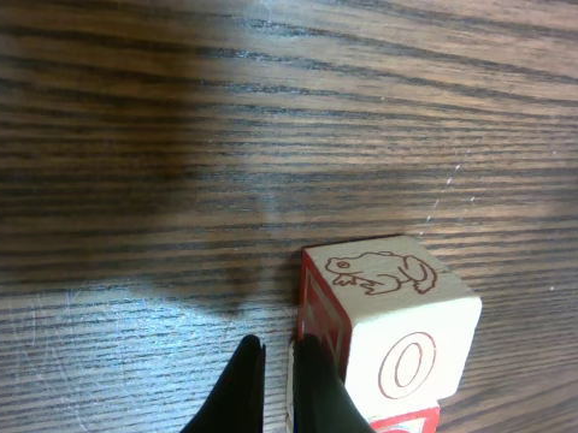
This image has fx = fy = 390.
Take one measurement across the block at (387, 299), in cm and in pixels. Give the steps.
Physical size ≈ 4.1 cm
Opposite edges: (379, 238), (402, 411)
Size in pixels = √((402 − 379)² + (411 − 238)²) = 175 px
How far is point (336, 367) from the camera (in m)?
0.085
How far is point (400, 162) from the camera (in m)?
0.098
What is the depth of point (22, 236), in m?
0.082
